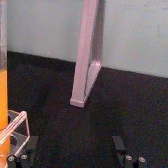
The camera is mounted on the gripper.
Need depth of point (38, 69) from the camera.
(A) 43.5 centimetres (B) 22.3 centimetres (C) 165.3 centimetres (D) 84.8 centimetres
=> (A) 43.5 centimetres
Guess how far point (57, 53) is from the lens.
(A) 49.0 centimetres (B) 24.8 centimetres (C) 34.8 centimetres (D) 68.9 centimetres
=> (A) 49.0 centimetres
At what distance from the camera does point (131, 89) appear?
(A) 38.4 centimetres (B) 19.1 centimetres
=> (A) 38.4 centimetres
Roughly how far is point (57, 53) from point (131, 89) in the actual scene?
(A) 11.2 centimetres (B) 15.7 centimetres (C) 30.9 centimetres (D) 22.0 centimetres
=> (D) 22.0 centimetres
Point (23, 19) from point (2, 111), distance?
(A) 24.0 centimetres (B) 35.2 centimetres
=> (B) 35.2 centimetres
